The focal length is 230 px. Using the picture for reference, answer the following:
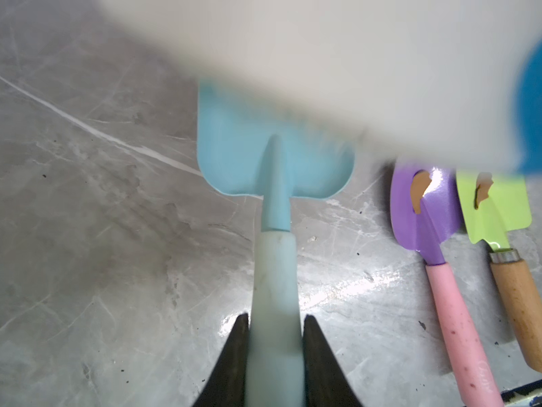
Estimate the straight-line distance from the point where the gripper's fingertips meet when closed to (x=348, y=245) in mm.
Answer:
117

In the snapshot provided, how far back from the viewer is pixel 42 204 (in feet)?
0.579

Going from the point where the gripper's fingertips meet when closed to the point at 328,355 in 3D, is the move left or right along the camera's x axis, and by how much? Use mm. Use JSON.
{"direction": "right", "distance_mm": 17}

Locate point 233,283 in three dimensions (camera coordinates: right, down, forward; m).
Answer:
(-0.030, 0.060, 0.186)

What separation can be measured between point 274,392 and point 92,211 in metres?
0.184

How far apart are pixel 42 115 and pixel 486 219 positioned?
369mm

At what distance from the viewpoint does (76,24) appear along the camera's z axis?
0.178 meters

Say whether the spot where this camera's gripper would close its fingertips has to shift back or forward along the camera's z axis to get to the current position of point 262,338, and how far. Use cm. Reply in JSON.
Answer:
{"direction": "back", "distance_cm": 1.8}

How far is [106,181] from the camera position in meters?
0.180

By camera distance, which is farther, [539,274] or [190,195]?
[539,274]

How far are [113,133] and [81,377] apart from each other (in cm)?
17.9

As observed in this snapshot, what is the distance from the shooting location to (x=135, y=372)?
182 mm

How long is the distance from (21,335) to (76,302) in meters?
0.045

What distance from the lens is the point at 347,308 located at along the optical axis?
0.192 metres

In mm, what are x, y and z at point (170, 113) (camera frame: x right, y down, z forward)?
(-80, -67, 183)

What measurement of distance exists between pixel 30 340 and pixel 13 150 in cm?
13.6

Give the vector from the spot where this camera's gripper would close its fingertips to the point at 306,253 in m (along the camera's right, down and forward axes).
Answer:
(0.028, -0.011, 0.094)

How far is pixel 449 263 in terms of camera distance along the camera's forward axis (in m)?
0.199

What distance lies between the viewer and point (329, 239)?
191 mm

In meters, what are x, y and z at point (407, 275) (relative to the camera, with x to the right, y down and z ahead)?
(0.119, 0.058, 0.196)

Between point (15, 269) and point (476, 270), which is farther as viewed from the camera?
point (476, 270)

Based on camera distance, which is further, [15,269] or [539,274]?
[539,274]

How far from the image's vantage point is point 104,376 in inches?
7.09

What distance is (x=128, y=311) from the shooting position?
0.181 meters

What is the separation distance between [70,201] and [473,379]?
0.329 metres
